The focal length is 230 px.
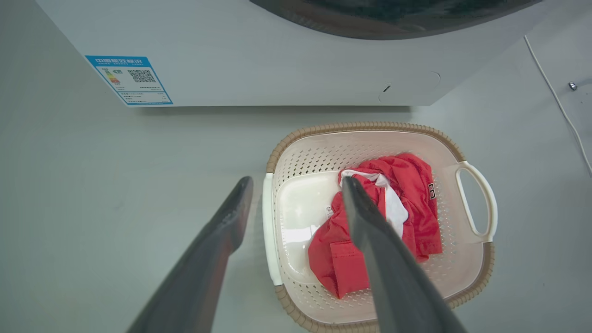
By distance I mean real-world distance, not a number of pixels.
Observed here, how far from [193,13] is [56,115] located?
340mm

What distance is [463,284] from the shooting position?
28.9cm

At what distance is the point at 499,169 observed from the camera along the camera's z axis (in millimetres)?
597

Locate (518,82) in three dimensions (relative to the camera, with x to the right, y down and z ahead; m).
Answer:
(0.757, -0.328, 0.733)

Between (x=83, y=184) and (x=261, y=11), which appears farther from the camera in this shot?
(x=83, y=184)

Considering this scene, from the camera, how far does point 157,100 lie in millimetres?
370

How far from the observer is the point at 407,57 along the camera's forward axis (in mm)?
343

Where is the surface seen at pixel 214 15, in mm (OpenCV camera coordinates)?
(-90, -176, 237)

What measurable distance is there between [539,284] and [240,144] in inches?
30.19

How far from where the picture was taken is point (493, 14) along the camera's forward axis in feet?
0.79

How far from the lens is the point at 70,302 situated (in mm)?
303

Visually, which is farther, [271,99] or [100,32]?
[271,99]

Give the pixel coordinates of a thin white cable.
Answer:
[563,111]

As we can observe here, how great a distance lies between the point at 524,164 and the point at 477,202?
273 mm

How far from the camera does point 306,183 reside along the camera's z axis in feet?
1.32

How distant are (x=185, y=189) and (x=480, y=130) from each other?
762 millimetres

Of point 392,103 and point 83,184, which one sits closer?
point 83,184

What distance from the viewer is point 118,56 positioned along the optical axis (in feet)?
0.89
